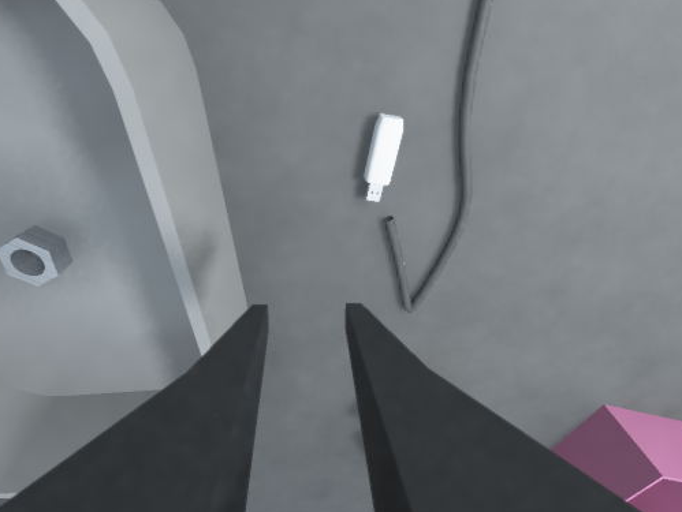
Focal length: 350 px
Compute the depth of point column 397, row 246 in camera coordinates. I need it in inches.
About 9.5 inches.
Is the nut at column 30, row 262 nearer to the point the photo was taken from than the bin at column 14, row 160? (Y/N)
N
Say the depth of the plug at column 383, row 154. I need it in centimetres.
It's about 20.1 centimetres away.
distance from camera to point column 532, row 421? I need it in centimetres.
It's roughly 37.7 centimetres from the lens.
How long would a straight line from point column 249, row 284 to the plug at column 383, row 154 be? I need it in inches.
My estimate is 5.2 inches.
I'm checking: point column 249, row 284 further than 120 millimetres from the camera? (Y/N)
Y
